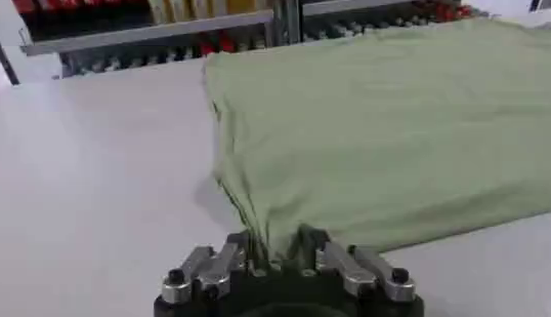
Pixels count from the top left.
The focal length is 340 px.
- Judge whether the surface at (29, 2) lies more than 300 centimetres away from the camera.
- no
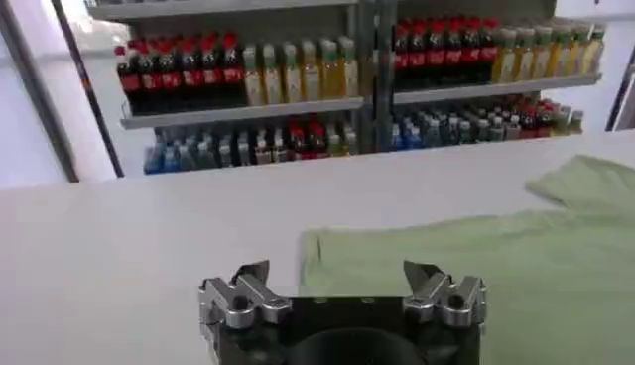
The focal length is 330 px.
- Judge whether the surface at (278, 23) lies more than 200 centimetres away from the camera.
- no
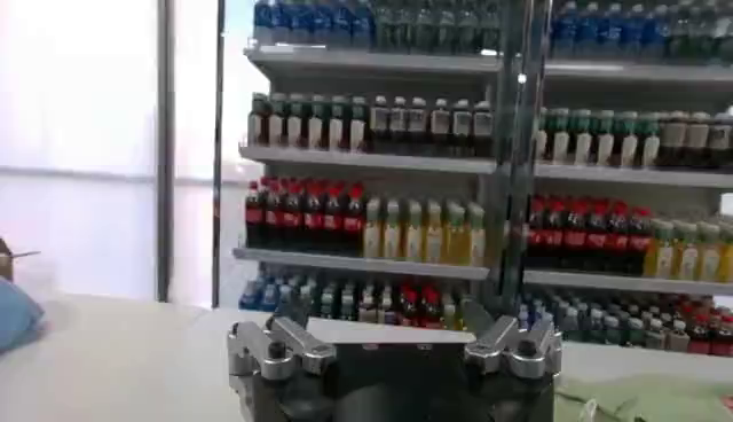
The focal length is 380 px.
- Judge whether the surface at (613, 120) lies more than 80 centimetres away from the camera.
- yes
